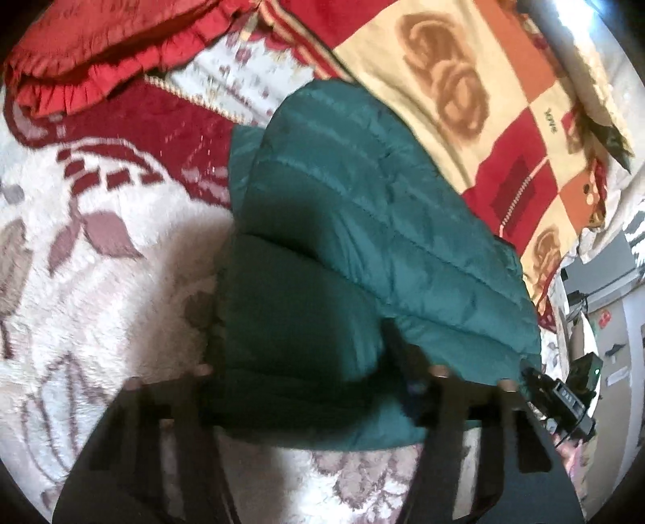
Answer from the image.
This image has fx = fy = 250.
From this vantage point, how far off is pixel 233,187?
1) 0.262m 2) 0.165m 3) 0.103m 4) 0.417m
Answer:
2
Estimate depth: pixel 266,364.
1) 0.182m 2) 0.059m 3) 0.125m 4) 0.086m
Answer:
4
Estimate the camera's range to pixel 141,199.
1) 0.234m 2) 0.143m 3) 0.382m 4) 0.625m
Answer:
2
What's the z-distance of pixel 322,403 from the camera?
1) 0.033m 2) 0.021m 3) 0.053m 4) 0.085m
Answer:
4
